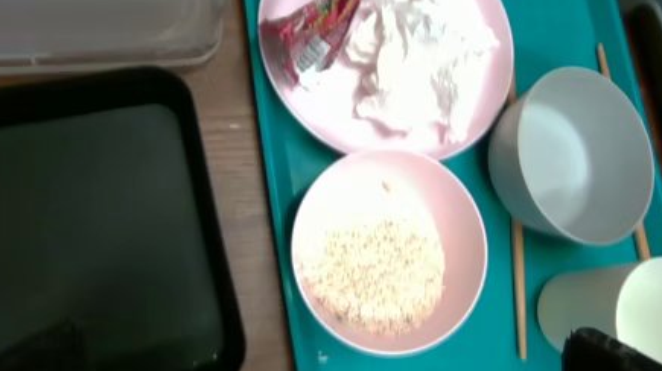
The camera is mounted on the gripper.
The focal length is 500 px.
Operator: I'd like to know the width of the rice at (373,263).
A. 5 cm
B. 9 cm
Robot: B
Operator: Let me know the depth of the rice at (373,263).
A. 31 cm
B. 20 cm
Robot: A
Operator: How far into the scene is the round pale plate at (321,108), counting from the camera?
A. 34 cm
B. 19 cm
Robot: A
